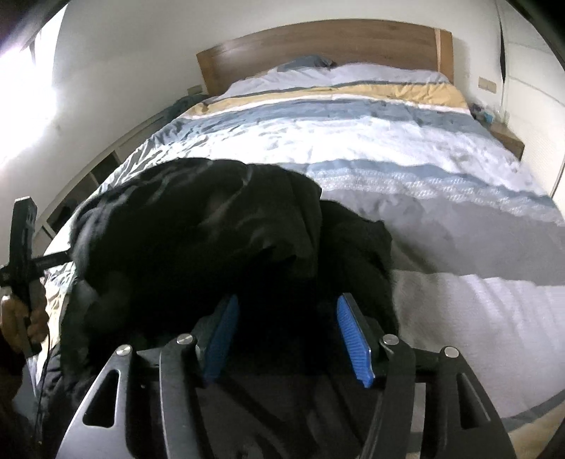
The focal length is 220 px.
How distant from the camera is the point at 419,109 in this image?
0.670 m

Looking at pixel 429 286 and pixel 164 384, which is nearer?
pixel 164 384

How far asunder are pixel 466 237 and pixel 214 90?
191.5 centimetres

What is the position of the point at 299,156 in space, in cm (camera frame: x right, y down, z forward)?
(2.4, -19.0, 46.5)

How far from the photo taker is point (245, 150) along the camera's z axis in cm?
54.8

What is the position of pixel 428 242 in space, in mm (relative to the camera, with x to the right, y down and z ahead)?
(186, 2, 249)

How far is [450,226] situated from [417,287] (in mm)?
123

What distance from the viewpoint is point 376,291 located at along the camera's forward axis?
0.544ft

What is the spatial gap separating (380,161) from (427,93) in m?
0.835

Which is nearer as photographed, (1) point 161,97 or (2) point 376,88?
(2) point 376,88

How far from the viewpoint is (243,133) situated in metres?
0.655

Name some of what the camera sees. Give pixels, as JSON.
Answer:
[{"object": "bright window", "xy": [21, 105]}, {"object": "bedside table", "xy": [505, 138]}, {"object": "wooden headboard", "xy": [317, 42]}]

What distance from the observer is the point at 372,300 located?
16.1 cm

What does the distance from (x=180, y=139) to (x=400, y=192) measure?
93.0 centimetres

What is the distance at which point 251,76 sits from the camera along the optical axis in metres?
1.230

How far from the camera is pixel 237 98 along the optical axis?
3.624ft

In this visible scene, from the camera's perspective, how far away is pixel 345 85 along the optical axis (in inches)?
35.15

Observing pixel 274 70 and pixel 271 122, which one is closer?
pixel 271 122
